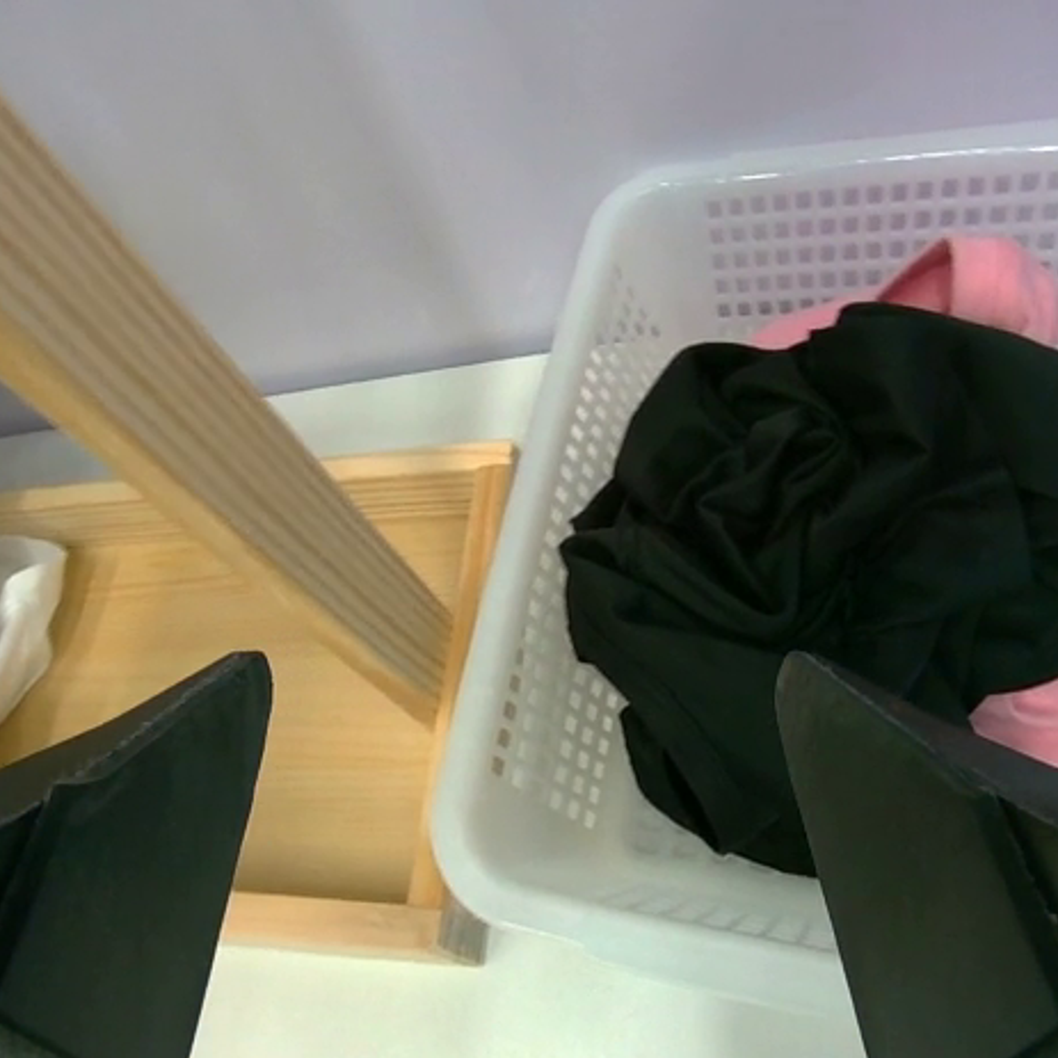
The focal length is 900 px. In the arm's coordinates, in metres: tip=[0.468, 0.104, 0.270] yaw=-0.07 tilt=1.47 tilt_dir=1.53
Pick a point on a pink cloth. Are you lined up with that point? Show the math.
Pink cloth: at (983, 279)
Going straight down, the gripper lands at: (691, 905)
Error right in the picture ≈ 0.130 m
Error up in the picture ≈ 0.178 m
Picture right, in the arm's axes = (cos(yaw), sin(yaw)) = (cos(-0.07), sin(-0.07)) = (0.998, -0.070)
Picture up, in the arm's axes = (-sin(yaw), cos(yaw)) = (0.070, 0.998)
Move = error right × picture right + error up × picture up = 0.130 × (0.998, -0.070) + 0.178 × (0.070, 0.998) = (0.142, 0.169) m
Goal = tip + move = (0.468, 0.104) + (0.142, 0.169) = (0.610, 0.273) m
Length of the move = √(0.142² + 0.169²) = 0.221 m
Lined up (within 0.02 m)? 0.221 ≥ 0.02, so no
